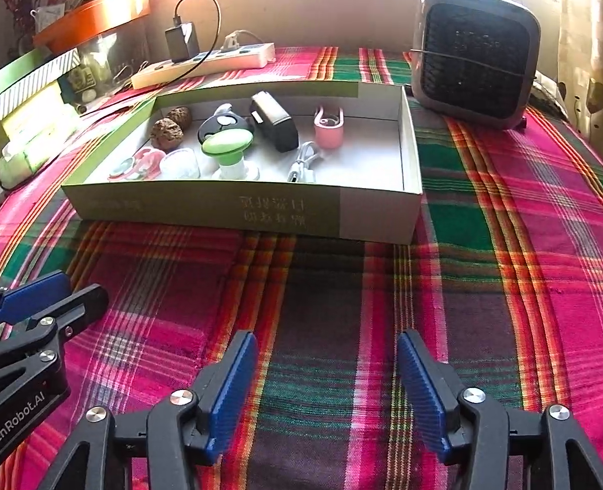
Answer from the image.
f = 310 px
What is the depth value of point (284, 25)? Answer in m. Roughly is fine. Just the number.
0.50
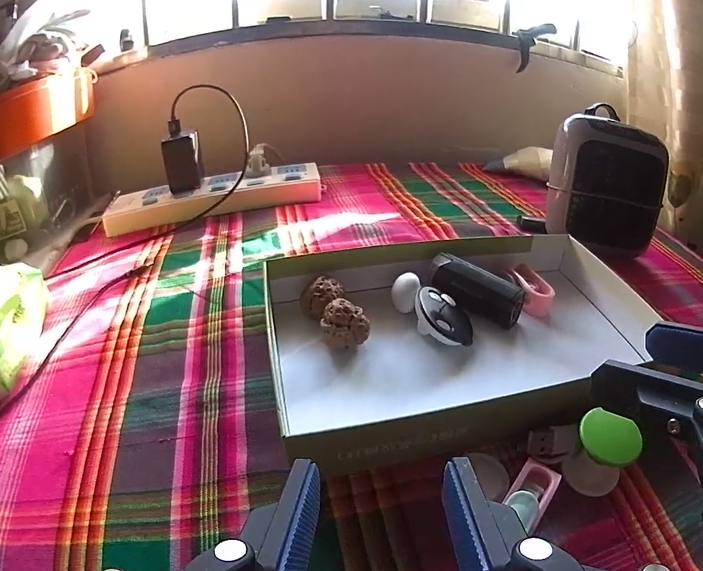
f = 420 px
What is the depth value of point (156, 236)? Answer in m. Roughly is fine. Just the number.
0.41
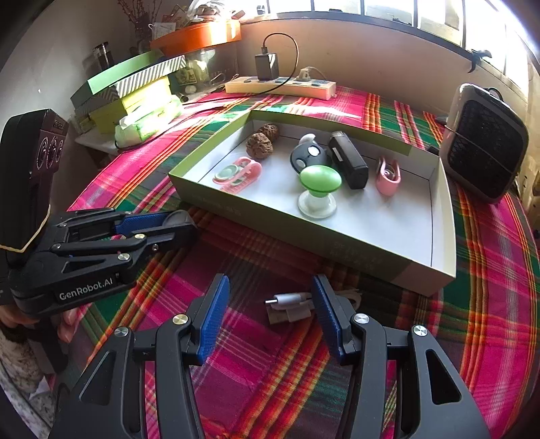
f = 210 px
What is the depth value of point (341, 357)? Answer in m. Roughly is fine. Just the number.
0.06
